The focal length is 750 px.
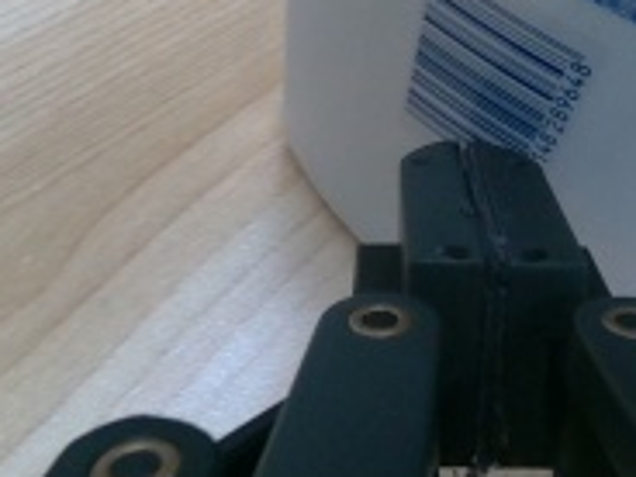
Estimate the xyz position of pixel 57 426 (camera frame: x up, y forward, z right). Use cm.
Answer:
(-3.3, 13.9, -4.5)

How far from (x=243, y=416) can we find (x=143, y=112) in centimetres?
7.2

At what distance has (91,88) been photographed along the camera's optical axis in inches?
6.82

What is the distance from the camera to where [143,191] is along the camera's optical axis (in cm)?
16.1

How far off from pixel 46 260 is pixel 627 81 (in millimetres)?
116

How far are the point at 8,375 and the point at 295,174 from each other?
0.066 meters

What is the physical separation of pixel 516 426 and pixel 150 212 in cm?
9.6

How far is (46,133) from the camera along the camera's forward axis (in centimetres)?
16.7

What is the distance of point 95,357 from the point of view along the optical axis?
5.69 inches

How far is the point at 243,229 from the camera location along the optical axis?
0.516 feet

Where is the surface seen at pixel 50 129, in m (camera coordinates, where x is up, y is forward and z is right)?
(0.023, 0.168, -0.056)

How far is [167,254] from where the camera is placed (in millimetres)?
155

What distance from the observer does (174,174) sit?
163mm

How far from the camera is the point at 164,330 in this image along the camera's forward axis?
5.80 inches

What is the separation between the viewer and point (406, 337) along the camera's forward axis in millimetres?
74

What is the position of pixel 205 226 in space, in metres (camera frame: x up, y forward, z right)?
(0.003, 0.158, -0.022)
